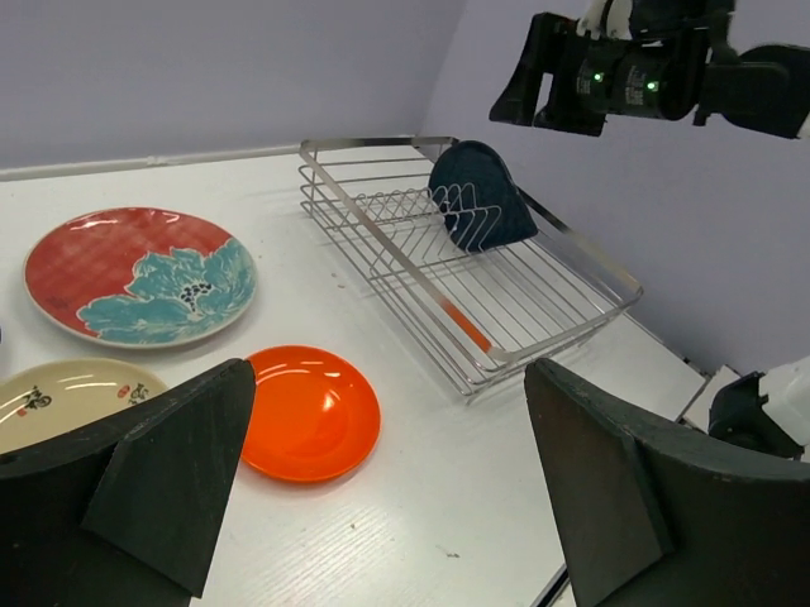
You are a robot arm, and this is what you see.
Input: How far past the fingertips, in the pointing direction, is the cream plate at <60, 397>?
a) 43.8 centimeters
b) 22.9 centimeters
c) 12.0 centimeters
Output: c
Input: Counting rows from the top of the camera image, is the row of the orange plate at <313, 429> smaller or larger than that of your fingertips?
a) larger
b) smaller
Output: a
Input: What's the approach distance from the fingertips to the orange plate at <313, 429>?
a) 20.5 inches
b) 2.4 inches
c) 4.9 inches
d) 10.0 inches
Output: c
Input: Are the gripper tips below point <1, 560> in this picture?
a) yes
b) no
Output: b
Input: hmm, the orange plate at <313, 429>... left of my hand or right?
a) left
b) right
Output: a
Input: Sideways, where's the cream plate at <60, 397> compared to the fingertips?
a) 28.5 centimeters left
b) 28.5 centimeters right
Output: a
